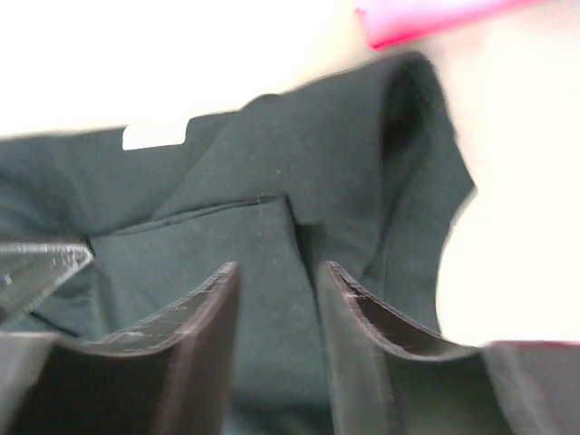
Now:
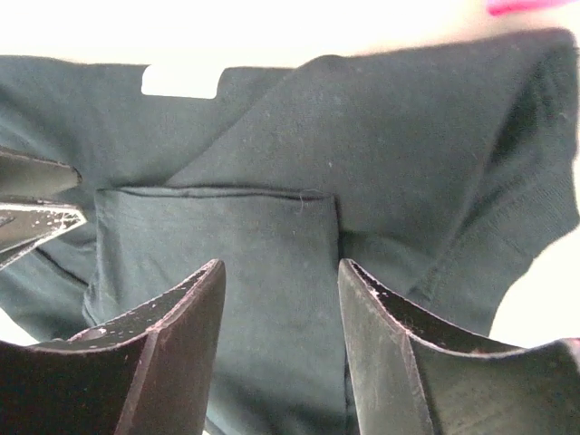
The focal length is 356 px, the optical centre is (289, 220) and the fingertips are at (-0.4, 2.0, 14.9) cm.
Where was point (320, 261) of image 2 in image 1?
[285, 256]
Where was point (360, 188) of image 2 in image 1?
[302, 184]
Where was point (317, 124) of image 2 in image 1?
[263, 142]
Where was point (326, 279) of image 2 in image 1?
[294, 272]
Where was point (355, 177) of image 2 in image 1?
[298, 176]
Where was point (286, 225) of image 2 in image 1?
[252, 229]
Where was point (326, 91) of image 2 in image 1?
[265, 118]
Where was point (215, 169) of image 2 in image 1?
[189, 196]
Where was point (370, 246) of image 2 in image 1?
[323, 236]
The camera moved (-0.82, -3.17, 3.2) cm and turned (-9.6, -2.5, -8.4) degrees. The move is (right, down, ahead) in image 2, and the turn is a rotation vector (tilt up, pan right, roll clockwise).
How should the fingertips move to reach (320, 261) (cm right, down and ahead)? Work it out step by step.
Same point in image 1: (285, 256)
Lens distortion: small
Without the rotation = (285, 256) rotated by (9.6, 2.5, 8.4) degrees = (300, 197)
Shift in y = 197 - 261 = -64 px
Pixels from centre = 197 - 220 = -23 px
Depth = (focal length × move down - pixels from centre × move ahead) / shift = (356 × (-3.17) - (-23) × 3.2) / (-64) = (-1128.52 - (-73.6)) / (-64) = -1054.92 / (-64) = 16.5 cm
Right of the camera = (x - centre x) × depth / focal length = (320 - 289) × 16.5 / 356 = 1.4 cm
Down from the camera = (y - centre y) × depth / focal length = (261 - 220) × 16.5 / 356 = 1.9 cm
From the fingertips = (right, down, depth) - fingertips = (1.4, 1.9, 16.5) - (-0.4, 2.0, 14.9) = (1.8, -0.1, 1.6) cm
Between the fingers? maybe
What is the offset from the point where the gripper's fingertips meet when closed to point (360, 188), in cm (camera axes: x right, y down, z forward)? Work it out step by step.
Same point in image 1: (302, 184)
Lens distortion: small
Without the rotation = (302, 184) rotated by (9.6, 2.5, 8.4) degrees = (328, 126)
Shift in y = 126 - 188 = -62 px
Pixels from centre = 126 - 220 = -94 px
Depth = (focal length × move down - pixels from centre × move ahead) / shift = (356 × (-3.17) - (-94) × 3.2) / (-62) = (-1128.52 - (-300.8)) / (-62) = -827.72 / (-62) = 13.4 cm
Right of the camera = (x - centre x) × depth / focal length = (360 - 289) × 13.4 / 356 = 2.7 cm
Down from the camera = (y - centre y) × depth / focal length = (188 - 220) × 13.4 / 356 = -1.2 cm
From the fingertips = (right, down, depth) - fingertips = (2.7, -1.2, 13.4) - (-0.4, 2.0, 14.9) = (3.1, -3.2, -1.5) cm
Between the fingers? no
